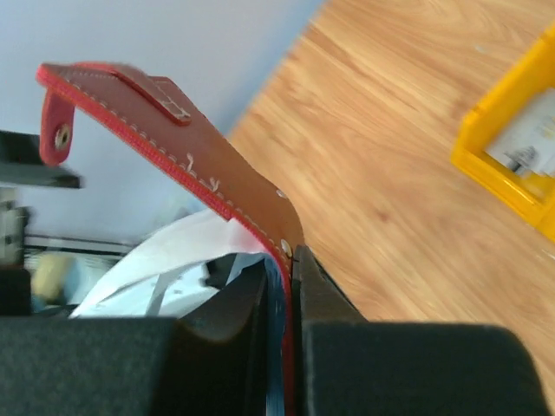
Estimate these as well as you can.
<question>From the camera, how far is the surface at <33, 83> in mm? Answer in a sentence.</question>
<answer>That's 526 mm.</answer>
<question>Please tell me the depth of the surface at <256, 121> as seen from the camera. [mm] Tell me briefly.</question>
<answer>Estimated at 677 mm.</answer>
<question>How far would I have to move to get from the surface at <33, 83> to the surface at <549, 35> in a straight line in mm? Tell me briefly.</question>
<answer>Straight line: 623 mm.</answer>
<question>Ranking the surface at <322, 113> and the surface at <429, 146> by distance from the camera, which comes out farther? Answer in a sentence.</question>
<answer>I think the surface at <322, 113>.</answer>
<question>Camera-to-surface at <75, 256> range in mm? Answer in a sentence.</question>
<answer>Its depth is about 735 mm.</answer>
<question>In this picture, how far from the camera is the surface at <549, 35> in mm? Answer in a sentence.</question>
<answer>I'd estimate 340 mm.</answer>
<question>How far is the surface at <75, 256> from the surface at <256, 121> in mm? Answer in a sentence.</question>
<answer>It's about 431 mm.</answer>
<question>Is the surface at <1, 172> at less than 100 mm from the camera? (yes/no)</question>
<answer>no</answer>
